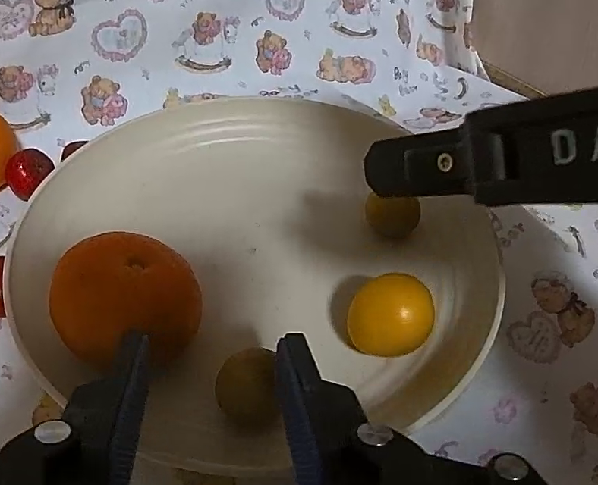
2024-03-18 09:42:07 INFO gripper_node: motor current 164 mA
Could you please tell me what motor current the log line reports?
The log line reports a motor current of 164 mA.
From where this photo was taken, how far away is the point at (400,245)? Use a full sentence.
The distance from the camera to the point at (400,245) is 203 mm.
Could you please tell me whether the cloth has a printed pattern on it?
Yes, it does.
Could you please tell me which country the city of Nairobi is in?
Kenya.
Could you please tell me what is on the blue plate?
The plate is cream, not blue; it holds round fruit.
The bear-print tablecloth @ (134,38) is it farther from camera than the small greenish fruit @ (247,386)? Return a boolean.
true
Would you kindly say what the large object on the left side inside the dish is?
It is an orange-coloured citrus fruit.
